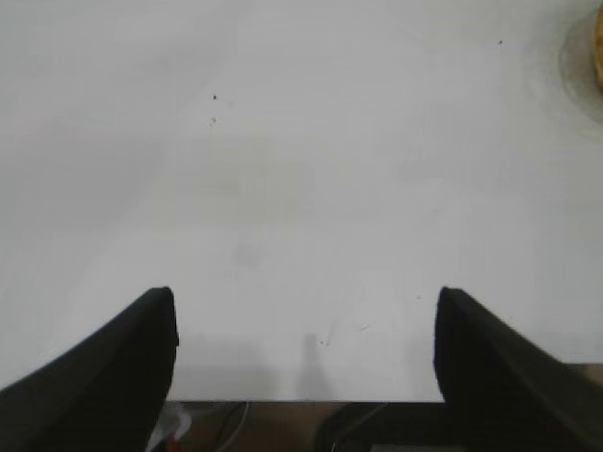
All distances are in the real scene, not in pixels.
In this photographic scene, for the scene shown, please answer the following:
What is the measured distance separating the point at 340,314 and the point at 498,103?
21.3cm

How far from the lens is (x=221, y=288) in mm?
367

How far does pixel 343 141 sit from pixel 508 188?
13.1 centimetres

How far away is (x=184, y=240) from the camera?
378 mm

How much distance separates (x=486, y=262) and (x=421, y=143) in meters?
0.104

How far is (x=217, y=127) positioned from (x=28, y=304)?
0.629ft

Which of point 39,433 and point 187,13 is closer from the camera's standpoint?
point 39,433

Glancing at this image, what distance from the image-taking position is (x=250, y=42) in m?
0.422

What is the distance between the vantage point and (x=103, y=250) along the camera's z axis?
377 mm

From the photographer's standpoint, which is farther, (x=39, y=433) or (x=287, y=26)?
(x=287, y=26)

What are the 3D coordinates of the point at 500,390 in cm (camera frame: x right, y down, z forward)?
(3.5, 2.9, 8.9)

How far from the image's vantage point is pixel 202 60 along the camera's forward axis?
1.373 ft

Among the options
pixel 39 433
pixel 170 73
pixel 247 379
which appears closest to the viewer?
pixel 39 433

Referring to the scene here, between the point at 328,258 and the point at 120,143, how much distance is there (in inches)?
7.49

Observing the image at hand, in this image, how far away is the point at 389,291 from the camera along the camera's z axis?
0.363 meters

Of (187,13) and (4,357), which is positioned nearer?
(4,357)

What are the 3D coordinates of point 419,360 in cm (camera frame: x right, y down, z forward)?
(8.2, 9.3, 35.0)

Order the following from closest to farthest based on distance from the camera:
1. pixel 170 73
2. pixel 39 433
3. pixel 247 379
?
1. pixel 39 433
2. pixel 247 379
3. pixel 170 73

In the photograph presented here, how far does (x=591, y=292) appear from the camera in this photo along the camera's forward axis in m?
0.357

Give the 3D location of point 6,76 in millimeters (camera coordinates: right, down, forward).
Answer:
(-246, -125, 418)

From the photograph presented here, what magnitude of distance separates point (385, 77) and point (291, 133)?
9.3 centimetres

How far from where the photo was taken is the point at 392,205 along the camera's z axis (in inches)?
14.98

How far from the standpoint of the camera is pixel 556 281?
36.0 cm
